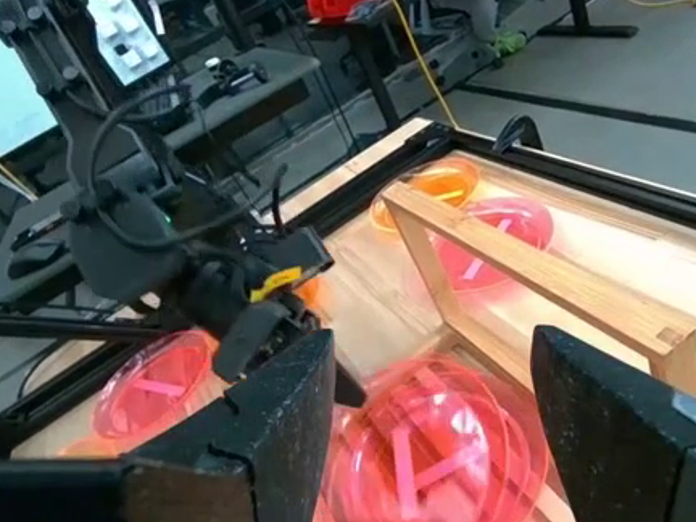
- Relative to the camera, is the surface at (693, 437) farther off than the surface at (397, 115)?
- No.
- Please report the distance between the lens and the surface at (0, 116).
- 298 cm.
- What distance separates the surface at (616, 282) from the camera?
- 46 cm.
- How far off is the surface at (555, 23) from whoever took this picture?
- 344 cm.
- Work out how far the surface at (695, 37) is from the camera's viewpoint.
- 256 cm.
- From the camera, how far is the surface at (619, 445)?
- 7 cm.
